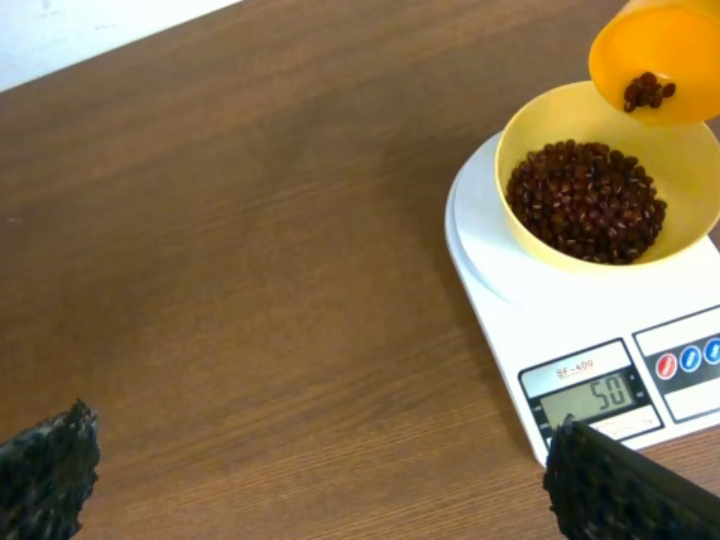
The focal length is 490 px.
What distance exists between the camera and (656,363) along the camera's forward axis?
0.30 meters

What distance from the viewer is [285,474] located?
321 mm

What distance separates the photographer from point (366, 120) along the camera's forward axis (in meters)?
0.41

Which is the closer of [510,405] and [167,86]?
[510,405]

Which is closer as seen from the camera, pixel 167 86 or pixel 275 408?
pixel 275 408

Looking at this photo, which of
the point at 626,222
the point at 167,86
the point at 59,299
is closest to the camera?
the point at 626,222

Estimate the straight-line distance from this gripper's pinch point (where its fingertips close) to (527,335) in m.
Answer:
0.24

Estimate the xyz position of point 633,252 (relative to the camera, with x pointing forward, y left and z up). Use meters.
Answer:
(0.293, -0.159, 0.010)

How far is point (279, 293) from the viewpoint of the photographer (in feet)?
1.21

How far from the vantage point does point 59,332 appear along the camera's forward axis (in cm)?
37.8

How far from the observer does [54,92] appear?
1.551 feet

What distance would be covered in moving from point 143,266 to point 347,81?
23.7 centimetres

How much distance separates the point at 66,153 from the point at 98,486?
30.1 cm

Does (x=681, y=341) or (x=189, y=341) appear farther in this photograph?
(x=189, y=341)

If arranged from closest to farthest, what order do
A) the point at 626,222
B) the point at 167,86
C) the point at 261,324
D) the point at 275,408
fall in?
the point at 626,222 < the point at 275,408 < the point at 261,324 < the point at 167,86

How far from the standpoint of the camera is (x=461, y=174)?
0.34 metres

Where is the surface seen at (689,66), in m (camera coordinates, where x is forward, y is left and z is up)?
(0.221, -0.144, 0.089)

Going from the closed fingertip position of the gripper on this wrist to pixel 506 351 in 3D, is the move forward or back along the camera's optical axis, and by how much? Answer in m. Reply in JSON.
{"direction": "forward", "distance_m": 0.216}

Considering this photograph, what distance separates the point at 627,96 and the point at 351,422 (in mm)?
246

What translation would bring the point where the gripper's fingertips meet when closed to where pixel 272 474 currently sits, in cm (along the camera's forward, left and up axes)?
(22.7, 5.2, -10.3)

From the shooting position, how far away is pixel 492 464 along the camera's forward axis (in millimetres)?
310

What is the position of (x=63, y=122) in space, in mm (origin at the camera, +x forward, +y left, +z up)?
(457, 290, 145)

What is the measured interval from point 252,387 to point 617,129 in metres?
0.30

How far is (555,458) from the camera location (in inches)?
3.98

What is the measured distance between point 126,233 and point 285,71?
8.04 inches

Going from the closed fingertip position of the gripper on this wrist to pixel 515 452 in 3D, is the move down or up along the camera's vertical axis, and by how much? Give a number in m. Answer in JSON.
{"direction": "down", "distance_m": 0.081}

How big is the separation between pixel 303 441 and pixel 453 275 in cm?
15.7
